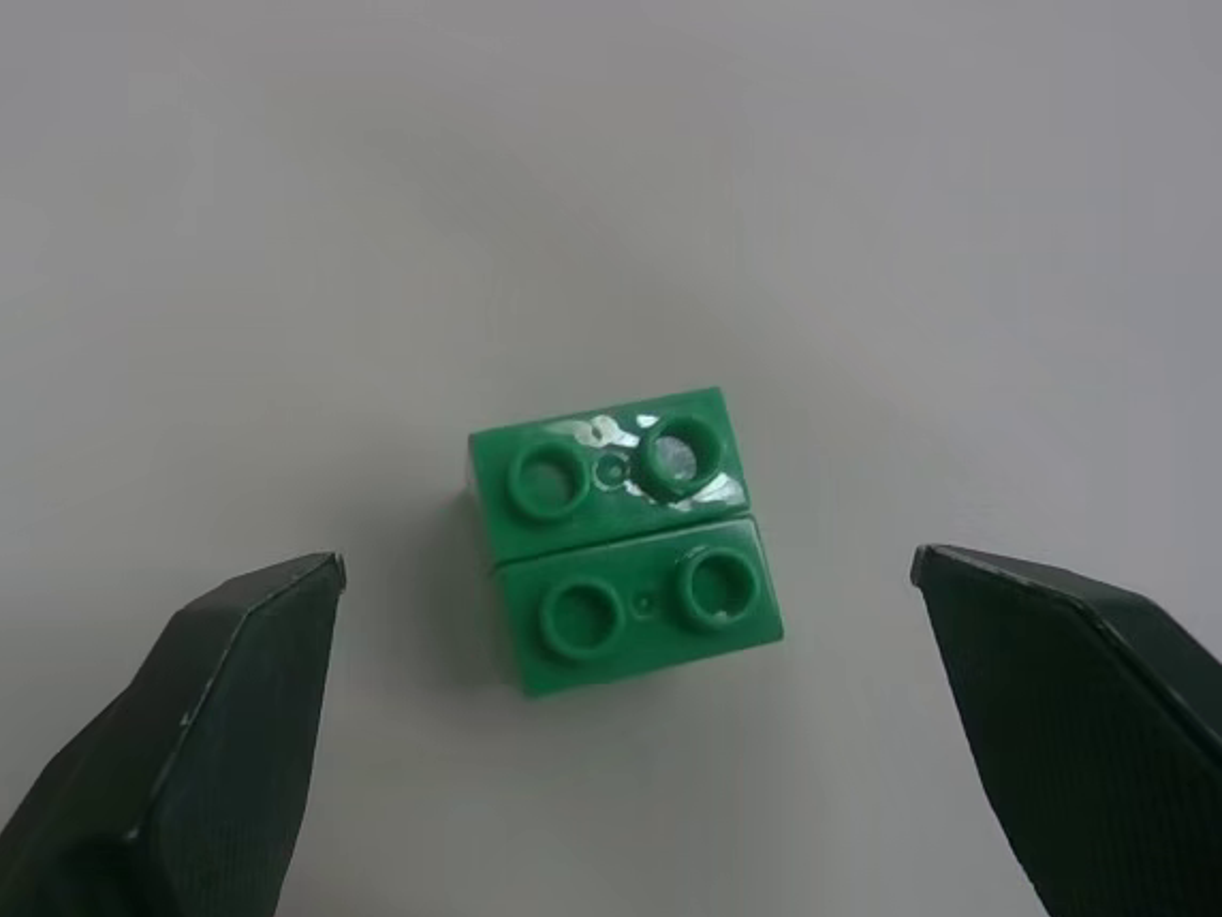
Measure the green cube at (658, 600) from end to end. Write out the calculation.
Actual span ≈ 3.4 cm
Edge pixels: (514, 631), (767, 577)
Span in the image = sqrt((767 - 514)^2 + (631 - 577)^2) = 259 px
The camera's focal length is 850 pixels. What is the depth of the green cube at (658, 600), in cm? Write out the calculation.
Depth = focal length * actual span / span in the image = 850 * 3.4 / 259 = 11.2 cm
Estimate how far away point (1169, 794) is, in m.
0.06
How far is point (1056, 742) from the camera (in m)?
0.07
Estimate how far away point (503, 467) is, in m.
0.11
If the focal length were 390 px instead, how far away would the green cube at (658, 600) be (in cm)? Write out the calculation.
Depth = focal length * actual span / span in the image = 390 * 3.4 / 259 = 5.1 cm
